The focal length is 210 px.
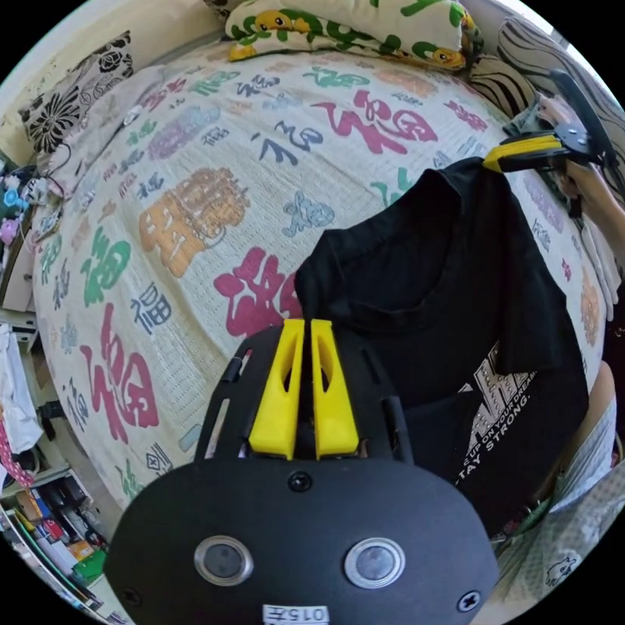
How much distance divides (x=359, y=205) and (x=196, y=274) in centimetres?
25.2

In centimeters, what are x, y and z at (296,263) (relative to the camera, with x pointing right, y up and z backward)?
(-2.1, 6.3, -27.3)

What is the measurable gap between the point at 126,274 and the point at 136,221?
0.349ft

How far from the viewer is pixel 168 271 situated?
0.907 feet

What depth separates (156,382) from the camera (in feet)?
0.84

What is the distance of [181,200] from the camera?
294 mm

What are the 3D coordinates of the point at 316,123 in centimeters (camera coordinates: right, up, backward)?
(0.9, 35.5, -30.7)

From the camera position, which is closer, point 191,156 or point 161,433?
point 161,433

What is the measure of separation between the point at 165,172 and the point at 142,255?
18.3cm

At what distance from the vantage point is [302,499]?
0.135 feet

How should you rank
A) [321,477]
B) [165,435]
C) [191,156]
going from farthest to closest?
[191,156] → [165,435] → [321,477]

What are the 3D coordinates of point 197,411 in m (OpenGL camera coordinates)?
(-0.158, -0.137, -0.249)

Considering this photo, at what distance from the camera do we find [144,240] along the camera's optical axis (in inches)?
11.34

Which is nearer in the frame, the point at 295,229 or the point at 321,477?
the point at 321,477

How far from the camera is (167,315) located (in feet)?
0.88

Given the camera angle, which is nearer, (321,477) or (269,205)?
(321,477)

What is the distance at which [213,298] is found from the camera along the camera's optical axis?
0.27 meters

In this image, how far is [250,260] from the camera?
274mm

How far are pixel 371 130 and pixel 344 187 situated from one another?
0.17 metres

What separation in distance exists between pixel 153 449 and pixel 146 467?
0.05m

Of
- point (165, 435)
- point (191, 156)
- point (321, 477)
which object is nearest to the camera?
point (321, 477)

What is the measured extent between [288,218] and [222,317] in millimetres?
162

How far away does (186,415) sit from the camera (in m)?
0.25
